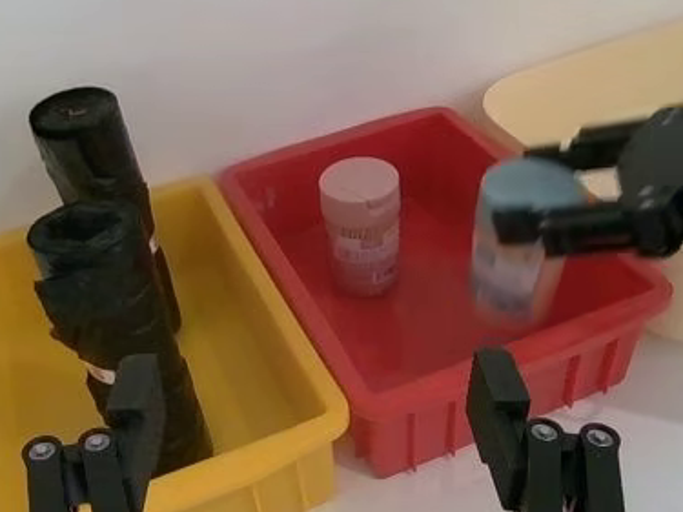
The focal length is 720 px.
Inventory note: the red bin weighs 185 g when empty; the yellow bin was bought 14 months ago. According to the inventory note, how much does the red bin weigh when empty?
185 g
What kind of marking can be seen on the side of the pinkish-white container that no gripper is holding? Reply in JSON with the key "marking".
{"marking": "printed text"}
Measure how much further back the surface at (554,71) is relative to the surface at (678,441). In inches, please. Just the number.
7.9
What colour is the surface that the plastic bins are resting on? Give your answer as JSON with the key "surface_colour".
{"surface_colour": "white"}
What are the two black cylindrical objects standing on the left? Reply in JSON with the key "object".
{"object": "rolls of black plastic bags"}
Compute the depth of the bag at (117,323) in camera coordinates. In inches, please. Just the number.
11.8
